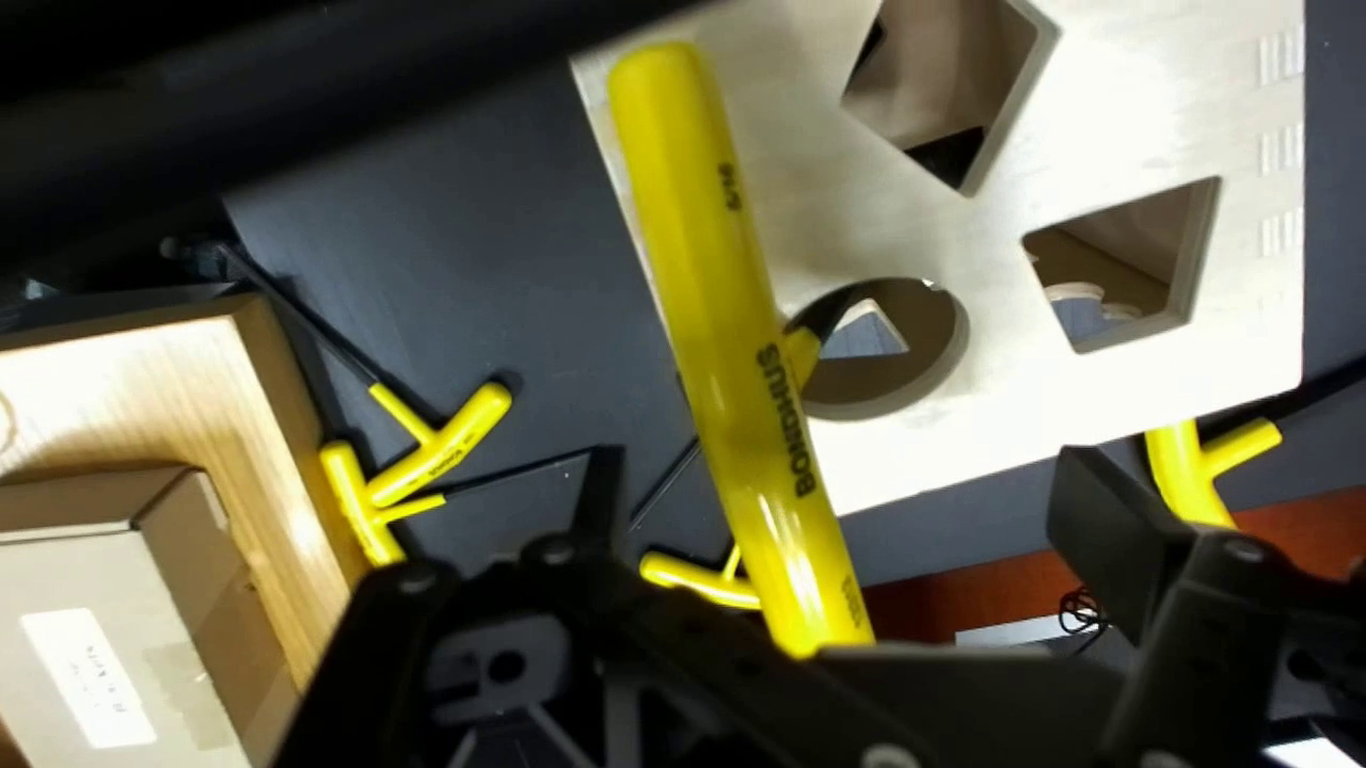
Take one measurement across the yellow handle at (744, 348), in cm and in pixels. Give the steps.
Physical size ≈ 1.8 cm
Endpoints: (679, 367), (780, 338)
Size in the image = sqrt((780 - 679)^2 + (367 - 338)^2) = 105 px
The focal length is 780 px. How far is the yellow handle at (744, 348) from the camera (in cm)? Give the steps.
Distance from the camera = focal length * physical size / size in the image = 780 * 1.8 / 105 = 13.4 cm
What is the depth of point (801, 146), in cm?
15.7
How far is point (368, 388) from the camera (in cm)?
32.2
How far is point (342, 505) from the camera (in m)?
0.334
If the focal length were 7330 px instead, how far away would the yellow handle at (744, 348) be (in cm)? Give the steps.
Distance from the camera = focal length * physical size / size in the image = 7330 * 1.8 / 105 = 125.7 cm
